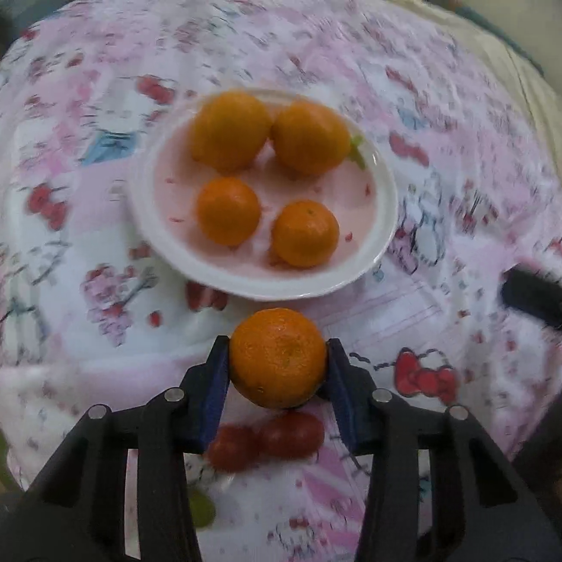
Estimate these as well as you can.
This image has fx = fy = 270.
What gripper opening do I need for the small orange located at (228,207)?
The width across the small orange located at (228,207) works out to 4.0 cm.
